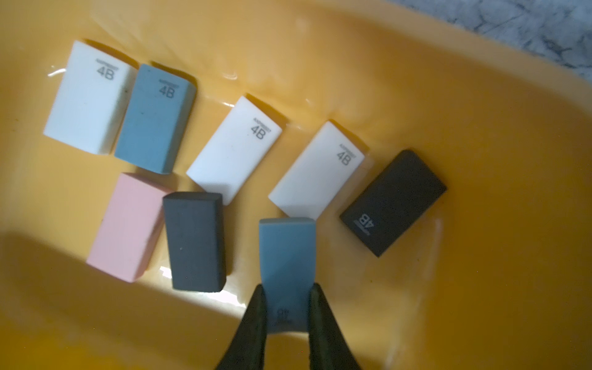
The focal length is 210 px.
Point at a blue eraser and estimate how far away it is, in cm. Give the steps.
Position in the image: (163, 94)
Edges: (140, 167), (169, 73)
Apparent size = √((169 - 140)² + (167 - 73)²) = 98 px
True size ≈ 4.4 cm
Depth = focal length × true size / apparent size = 210 × 4.4 / 98 = 9.4 cm
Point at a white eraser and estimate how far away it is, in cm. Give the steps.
Position in the image: (91, 100)
Edges: (75, 147), (107, 54)
Apparent size = √((107 - 75)² + (147 - 54)²) = 98 px
True size ≈ 4.3 cm
Depth = focal length × true size / apparent size = 210 × 4.3 / 98 = 9.2 cm
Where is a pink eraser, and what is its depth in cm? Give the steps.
Position in the image: (130, 228)
Edges: (112, 275), (148, 181)
Apparent size = √((148 - 112)² + (275 - 181)²) = 101 px
True size ≈ 4.6 cm
Depth = focal length × true size / apparent size = 210 × 4.6 / 101 = 9.6 cm
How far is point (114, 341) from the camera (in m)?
0.112
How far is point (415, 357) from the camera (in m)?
0.107
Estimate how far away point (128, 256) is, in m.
0.100
